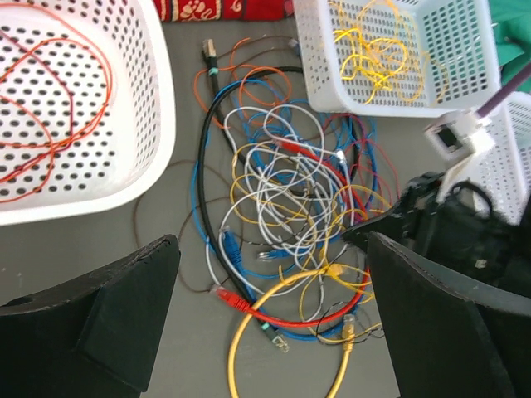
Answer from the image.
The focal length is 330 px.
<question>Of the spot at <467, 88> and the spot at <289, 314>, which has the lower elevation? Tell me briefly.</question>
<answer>The one that's lower is the spot at <289, 314>.</answer>
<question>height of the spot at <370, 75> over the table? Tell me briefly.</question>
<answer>Relative to the table, the height of the spot at <370, 75> is 0.8 inches.</answer>
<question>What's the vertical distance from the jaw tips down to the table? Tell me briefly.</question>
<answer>The fingertips are 8.6 inches off the table.</answer>
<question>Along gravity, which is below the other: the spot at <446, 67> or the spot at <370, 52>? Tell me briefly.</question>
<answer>The one that's lower is the spot at <370, 52>.</answer>
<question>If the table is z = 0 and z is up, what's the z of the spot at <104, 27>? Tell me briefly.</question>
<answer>Measured up from the table, the spot at <104, 27> is at 0.9 inches.</answer>
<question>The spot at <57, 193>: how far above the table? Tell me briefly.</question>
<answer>The spot at <57, 193> is 0.0 inches above the table.</answer>
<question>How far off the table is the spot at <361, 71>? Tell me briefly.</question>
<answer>The spot at <361, 71> is 0.8 inches above the table.</answer>
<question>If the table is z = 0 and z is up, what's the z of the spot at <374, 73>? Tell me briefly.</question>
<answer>Measured up from the table, the spot at <374, 73> is at 0.9 inches.</answer>
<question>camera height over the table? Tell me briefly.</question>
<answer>The camera is 13.9 inches above the table.</answer>
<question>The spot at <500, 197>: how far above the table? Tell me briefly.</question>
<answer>Measured up from the table, the spot at <500, 197> is at 2.3 inches.</answer>
